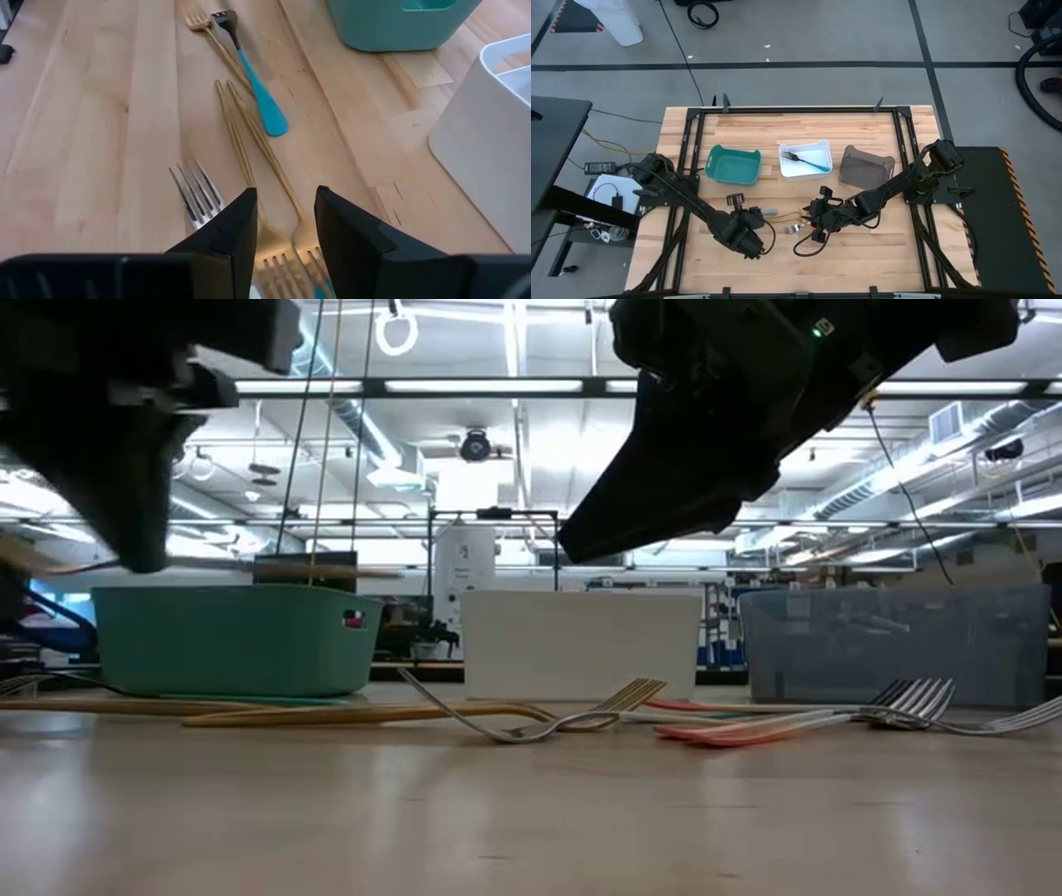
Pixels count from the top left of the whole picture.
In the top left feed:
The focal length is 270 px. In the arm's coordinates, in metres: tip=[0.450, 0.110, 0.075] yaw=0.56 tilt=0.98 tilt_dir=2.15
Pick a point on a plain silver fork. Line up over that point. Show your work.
Plain silver fork: at (195, 197)
Spot straight below the gripper: (283, 252)
Offset right in the image ≈ -0.064 m
Offset up in the image ≈ 0.040 m
Image right, in the arm's axes = (cos(yaw), sin(yaw)) = (cos(0.56), sin(0.56)) = (0.847, 0.531)
Image up, in the arm's axes = (-sin(yaw), cos(yaw)) = (-0.531, 0.847)
Move = offset right · image right + offset up · image up = -0.064 · (0.847, 0.531) + 0.040 · (-0.531, 0.847) = (-0.075, 0.000) m
New position = tip + move = (0.450, 0.110) + (-0.075, 0.000) = (0.375, 0.110) m
Length of the move = √((-0.075)² + 0.000²) = 0.075 m
Lined up to begin with (within 0.02 m)? 0.075 ≥ 0.02, so no
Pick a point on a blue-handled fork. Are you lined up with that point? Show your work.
Blue-handled fork: at (258, 98)
Spot straight below the gripper: (283, 252)
Offset right in the image ≈ -0.017 m
Offset up in the image ≈ 0.136 m
Image right, in the arm's axes = (cos(yaw), sin(yaw)) = (cos(0.56), sin(0.56)) = (0.847, 0.531)
Image up, in the arm's axes = (-sin(yaw), cos(yaw)) = (-0.531, 0.847)
Move = offset right · image right + offset up · image up = -0.017 · (0.847, 0.531) + 0.136 · (-0.531, 0.847) = (-0.087, 0.106) m
New position = tip + move = (0.450, 0.110) + (-0.087, 0.106) = (0.363, 0.216) m
Length of the move = √((-0.087)² + 0.106²) = 0.137 m
Lined up (within 0.02 m)? 0.137 ≥ 0.02, so no
